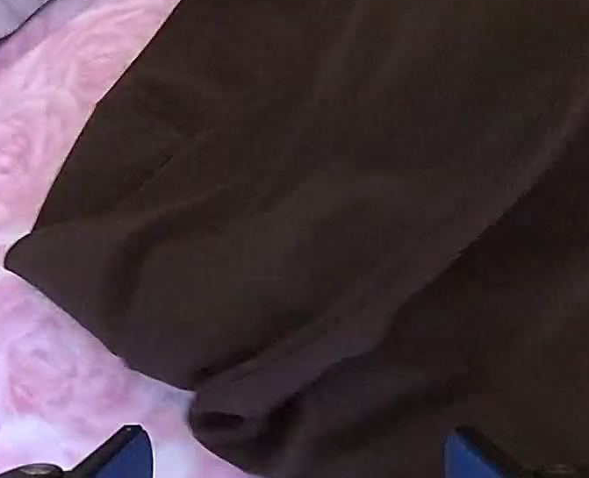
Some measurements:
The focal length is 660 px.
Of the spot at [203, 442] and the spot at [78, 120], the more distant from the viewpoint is the spot at [78, 120].
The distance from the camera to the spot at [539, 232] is 0.225 m.
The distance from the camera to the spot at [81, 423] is 0.249 m.
